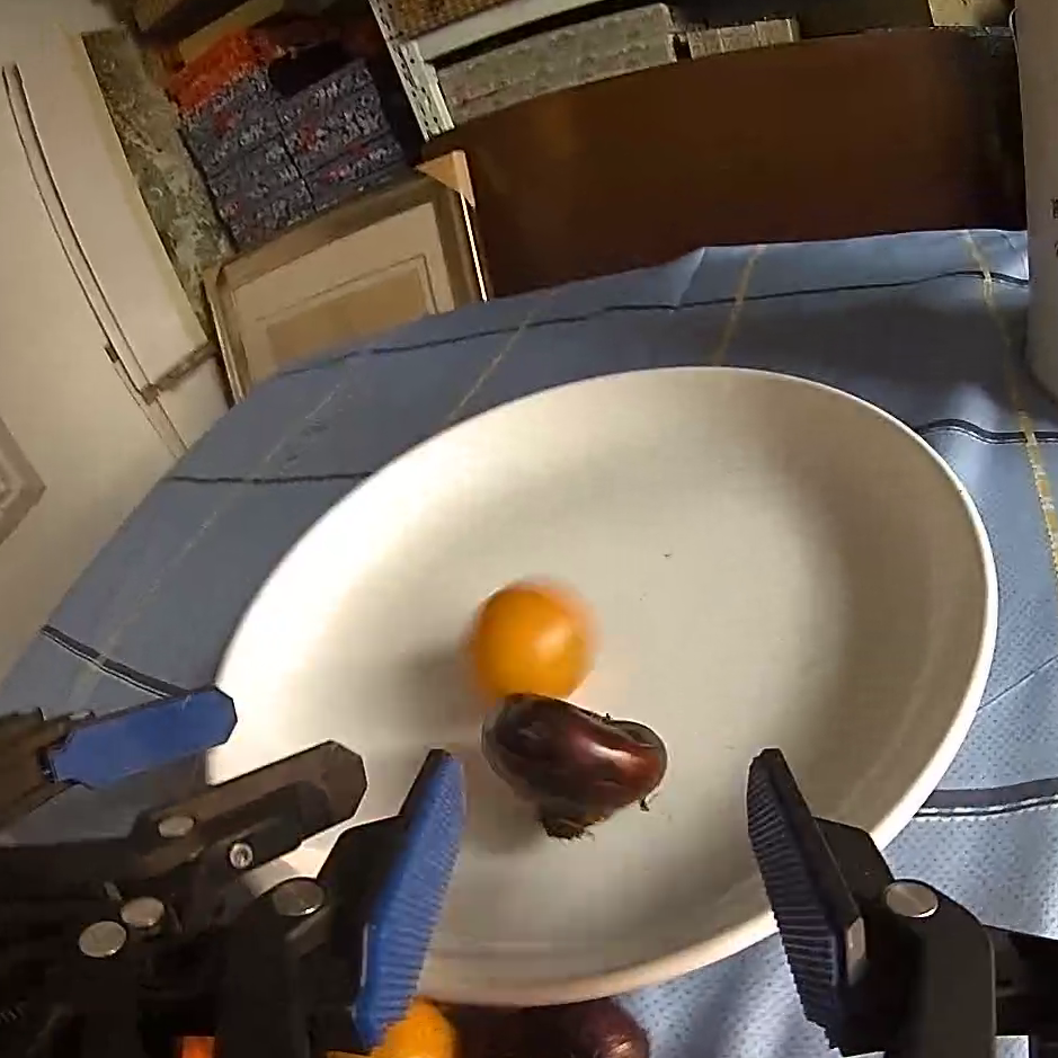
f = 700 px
To move the white plate seen at [782, 568] away from the middle of the image, do I slide it right or left?
right

Which half of the photo could you skip when looking for the part of the white plate seen at [782, 568], left or right?
left

